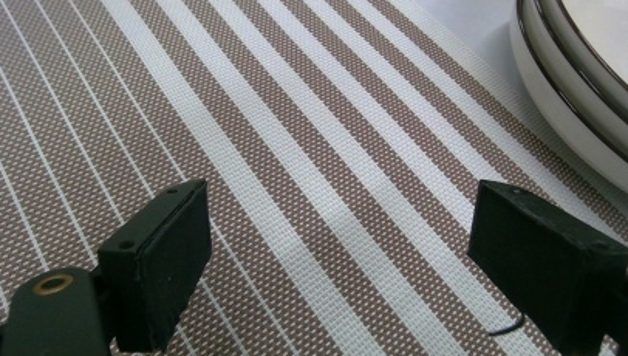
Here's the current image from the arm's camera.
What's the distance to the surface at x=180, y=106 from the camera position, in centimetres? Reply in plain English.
The estimated depth of the surface at x=180, y=106 from the camera is 14.0 centimetres.
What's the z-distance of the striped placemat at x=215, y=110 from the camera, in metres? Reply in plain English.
The estimated depth of the striped placemat at x=215, y=110 from the camera is 0.142 metres.
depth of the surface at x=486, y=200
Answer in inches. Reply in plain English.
The surface at x=486, y=200 lies at roughly 3.4 inches from the camera.
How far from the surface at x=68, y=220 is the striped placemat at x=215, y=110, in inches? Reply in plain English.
The 3D distance between the striped placemat at x=215, y=110 and the surface at x=68, y=220 comes to 2.6 inches.
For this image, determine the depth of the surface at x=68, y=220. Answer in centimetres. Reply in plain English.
The camera sees the surface at x=68, y=220 at a depth of 11.3 centimetres.
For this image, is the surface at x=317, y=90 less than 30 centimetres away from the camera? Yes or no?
Yes
